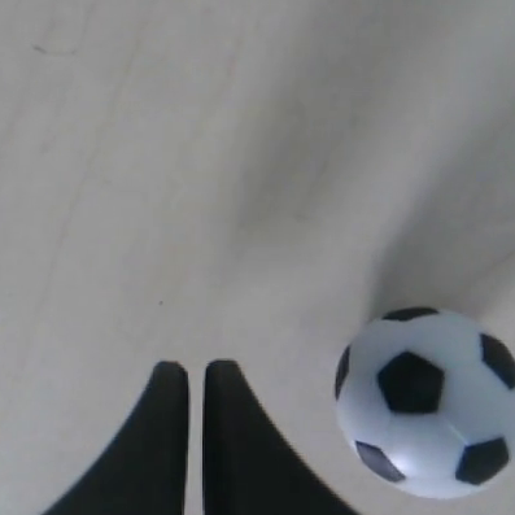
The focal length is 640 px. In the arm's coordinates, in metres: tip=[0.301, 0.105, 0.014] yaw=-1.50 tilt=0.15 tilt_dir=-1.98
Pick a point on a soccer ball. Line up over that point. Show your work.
Soccer ball: at (430, 400)
Going straight down, the gripper lands at: (190, 355)
Gap right in the picture ≈ 0.038 m
Gap up in the picture ≈ 0.008 m (measured parallel to the ground, though from here the point appears below the landing spot)
Picture right, in the arm's axes = (cos(yaw), sin(yaw)) = (cos(-1.50), sin(-1.50)) = (0.071, -0.997)
Picture up, in the arm's axes = (-sin(yaw), cos(yaw)) = (0.997, 0.071)
Move = gap right × picture right + gap up × picture up = 0.038 × (0.071, -0.997) + 0.008 × (0.997, 0.071) = (0.011, -0.037) m
Target = tip + move = (0.301, 0.105) + (0.011, -0.037) = (0.312, 0.068) m
Distance to move = √(0.011² + (-0.037)²) = 0.039 m
Lined up to begin with (within 0.02 m)? 0.039 ≥ 0.02, so no
